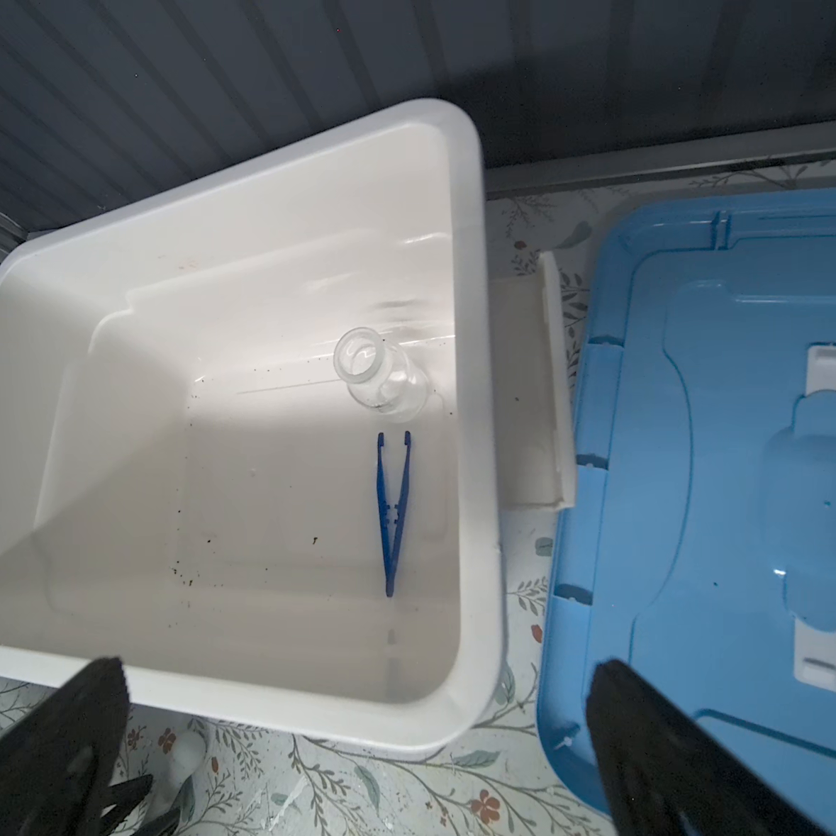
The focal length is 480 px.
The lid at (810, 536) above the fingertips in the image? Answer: yes
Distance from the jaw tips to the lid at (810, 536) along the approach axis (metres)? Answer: 0.128 metres
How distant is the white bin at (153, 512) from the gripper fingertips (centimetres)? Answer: 35.5 centimetres
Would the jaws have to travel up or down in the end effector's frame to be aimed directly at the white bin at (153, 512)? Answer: down
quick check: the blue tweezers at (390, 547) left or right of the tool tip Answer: right
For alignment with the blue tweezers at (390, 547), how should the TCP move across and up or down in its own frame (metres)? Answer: right 0.026 metres; down 0.140 metres
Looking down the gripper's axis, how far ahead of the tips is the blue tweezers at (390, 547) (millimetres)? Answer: 197 millimetres
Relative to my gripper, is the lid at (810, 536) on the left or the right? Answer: right
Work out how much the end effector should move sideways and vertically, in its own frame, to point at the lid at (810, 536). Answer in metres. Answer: right 0.235 metres; down 0.075 metres
